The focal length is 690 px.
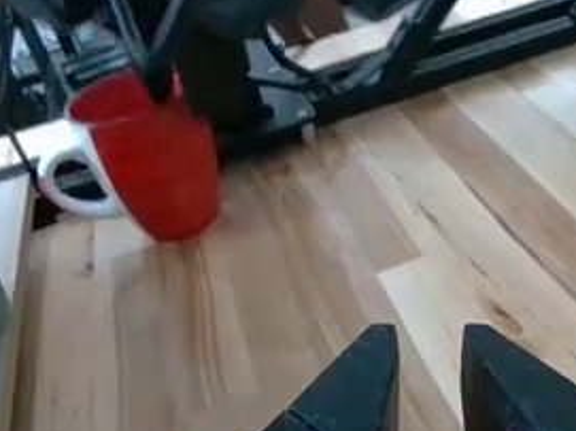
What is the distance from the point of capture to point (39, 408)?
16.03 inches

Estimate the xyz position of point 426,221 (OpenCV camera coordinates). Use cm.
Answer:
(9.3, 0.4, 45.5)

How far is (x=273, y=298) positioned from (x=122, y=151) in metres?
0.139

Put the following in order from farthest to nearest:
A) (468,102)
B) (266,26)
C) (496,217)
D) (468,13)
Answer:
1. (468,13)
2. (468,102)
3. (496,217)
4. (266,26)

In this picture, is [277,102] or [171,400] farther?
[277,102]

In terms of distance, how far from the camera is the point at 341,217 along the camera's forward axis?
0.484 meters

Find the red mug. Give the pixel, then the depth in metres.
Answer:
[160,158], 0.471 metres

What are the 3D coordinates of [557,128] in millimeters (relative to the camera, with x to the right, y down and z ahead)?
(206, -67, 506)

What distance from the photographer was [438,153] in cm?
51.7

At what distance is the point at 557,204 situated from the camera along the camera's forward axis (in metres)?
0.435

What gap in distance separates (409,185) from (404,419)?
0.666 ft

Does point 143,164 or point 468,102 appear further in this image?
point 468,102

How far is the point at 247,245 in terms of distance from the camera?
483 mm

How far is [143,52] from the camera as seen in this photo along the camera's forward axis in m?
0.403

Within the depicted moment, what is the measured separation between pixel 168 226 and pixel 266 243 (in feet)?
0.239

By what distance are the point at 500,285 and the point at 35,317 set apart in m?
0.304

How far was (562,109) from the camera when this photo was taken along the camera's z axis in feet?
1.722

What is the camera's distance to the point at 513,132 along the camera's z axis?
0.516m
